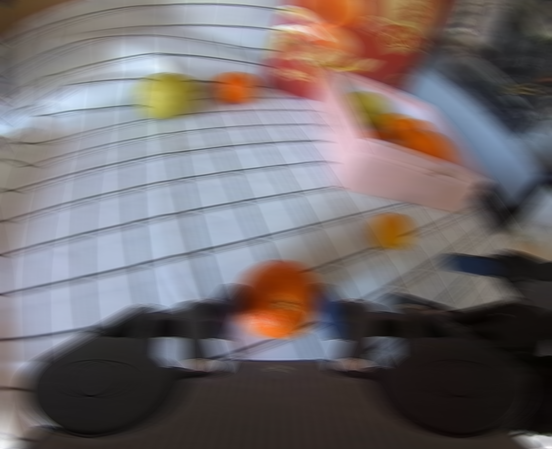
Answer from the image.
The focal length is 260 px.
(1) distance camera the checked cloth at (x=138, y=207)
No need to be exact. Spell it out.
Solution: nineteen centimetres
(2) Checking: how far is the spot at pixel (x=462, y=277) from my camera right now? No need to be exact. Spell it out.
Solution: twenty-three centimetres
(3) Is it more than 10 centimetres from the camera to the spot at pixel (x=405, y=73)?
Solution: yes
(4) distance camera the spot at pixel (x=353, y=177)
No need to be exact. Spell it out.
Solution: twenty-five centimetres
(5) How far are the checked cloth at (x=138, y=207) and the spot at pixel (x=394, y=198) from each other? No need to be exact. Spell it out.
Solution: twenty-six centimetres
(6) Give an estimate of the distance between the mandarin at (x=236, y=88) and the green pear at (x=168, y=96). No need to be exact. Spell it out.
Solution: ten centimetres
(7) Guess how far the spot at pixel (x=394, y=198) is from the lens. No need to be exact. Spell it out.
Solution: twenty-seven centimetres
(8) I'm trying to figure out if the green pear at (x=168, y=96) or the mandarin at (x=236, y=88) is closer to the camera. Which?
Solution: the green pear
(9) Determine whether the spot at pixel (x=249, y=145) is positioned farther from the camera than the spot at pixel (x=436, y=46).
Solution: no
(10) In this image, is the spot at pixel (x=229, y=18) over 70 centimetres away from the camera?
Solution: no
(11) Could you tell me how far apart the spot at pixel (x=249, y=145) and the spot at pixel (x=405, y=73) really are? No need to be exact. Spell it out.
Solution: thirty-one centimetres
